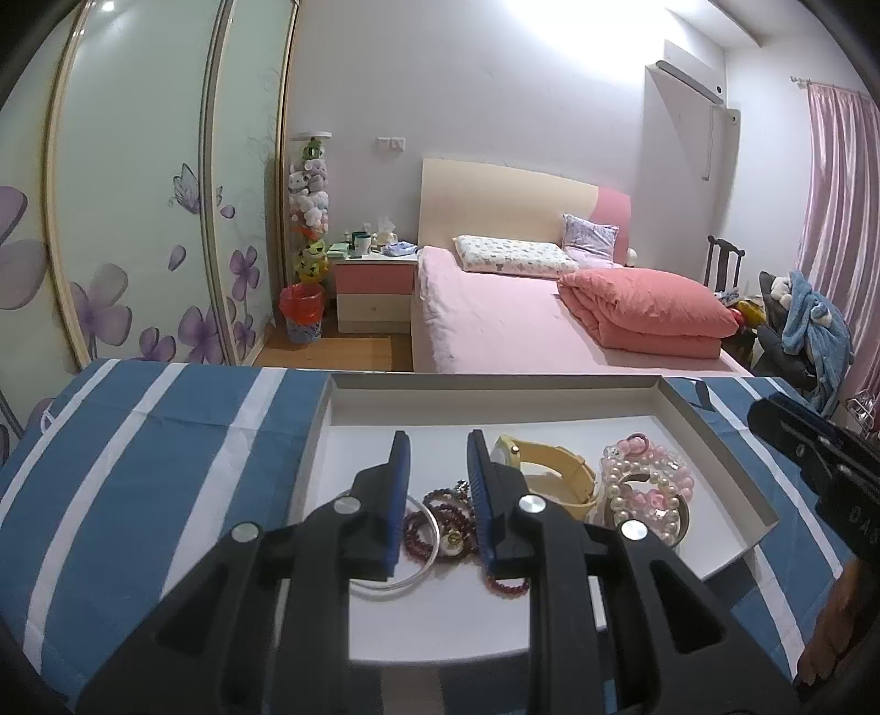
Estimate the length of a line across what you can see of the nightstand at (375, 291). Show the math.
Actual size ~ 46.4 cm
Edge pixels: (375, 253), (375, 333)
Size in the image = 333 - 253 = 80 px
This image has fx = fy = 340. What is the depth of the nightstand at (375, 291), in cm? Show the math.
Distance = focal length * actual size / size in the image = 340 * 46.4 / 80 = 197.2 cm
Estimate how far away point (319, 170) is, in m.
1.605
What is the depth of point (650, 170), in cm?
188.2
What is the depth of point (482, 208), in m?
1.927
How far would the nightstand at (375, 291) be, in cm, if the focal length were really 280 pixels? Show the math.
Distance = focal length * actual size / size in the image = 280 * 46.4 / 80 = 162.4 cm
